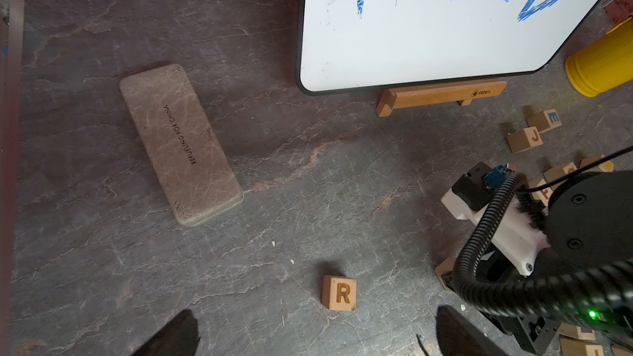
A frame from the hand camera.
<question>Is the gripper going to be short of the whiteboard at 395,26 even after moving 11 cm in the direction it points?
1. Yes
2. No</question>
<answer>1</answer>
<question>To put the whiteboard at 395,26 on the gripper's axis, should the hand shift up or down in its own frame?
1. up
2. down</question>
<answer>1</answer>
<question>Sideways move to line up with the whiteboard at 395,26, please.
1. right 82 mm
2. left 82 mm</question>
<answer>1</answer>
